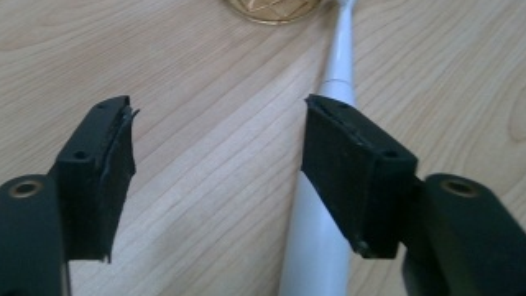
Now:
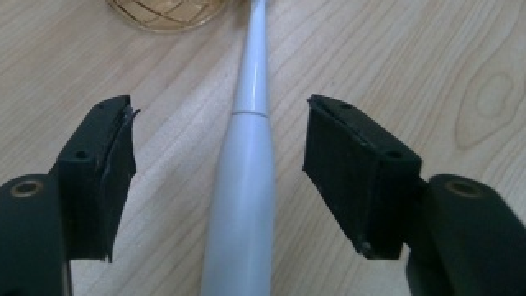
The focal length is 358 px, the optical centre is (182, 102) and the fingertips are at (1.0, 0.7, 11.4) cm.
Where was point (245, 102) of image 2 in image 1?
[335, 74]
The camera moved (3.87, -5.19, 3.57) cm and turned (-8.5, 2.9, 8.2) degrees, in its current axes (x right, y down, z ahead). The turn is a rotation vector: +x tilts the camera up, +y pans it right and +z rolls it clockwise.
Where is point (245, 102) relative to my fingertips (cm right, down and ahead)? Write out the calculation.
Same point in image 1: (335, 74)
Lens distortion: small
With the camera's turn undone = (335, 74) rotated by (8.5, -2.9, -8.2) degrees = (308, 0)
Disparity in y = 0 - 102 = -102 px
Pixels from centre = 0 - 102 = -102 px
Depth = (focal length * move down - pixels from centre * move ahead) / disparity = (358 * (-5.19) - (-102) * 3.57) / (-102) = (-1858.02 - (-364.14)) / (-102) = -1493.88 / (-102) = 14.6 cm
Right of the camera = (x - centre x) * depth / focal length = (245 - 182) * 14.6 / 358 = 2.6 cm
Down from the camera = (y - centre y) * depth / focal length = (102 - 102) * 14.6 / 358 = 0.0 cm
Offset = (right, down, depth) - fingertips = (2.6, 0.0, 14.6) - (1.0, 0.7, 11.4) = (1.6, -0.7, 3.2) cm
Between the fingers? no
